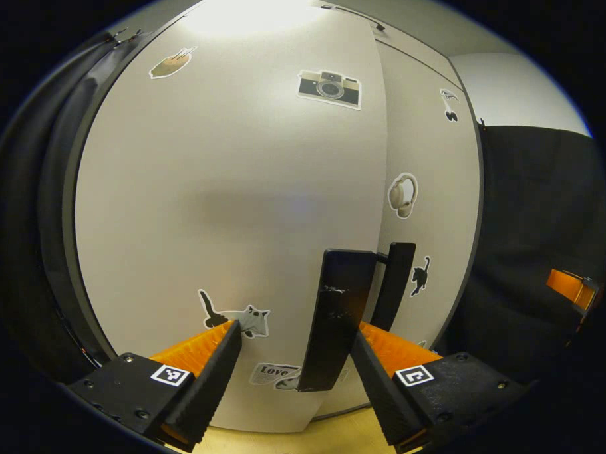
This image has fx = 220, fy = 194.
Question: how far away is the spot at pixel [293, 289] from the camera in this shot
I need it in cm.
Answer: 14.9 cm

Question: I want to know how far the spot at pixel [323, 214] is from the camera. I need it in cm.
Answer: 14.5 cm

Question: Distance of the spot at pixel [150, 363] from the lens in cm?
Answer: 6.1 cm

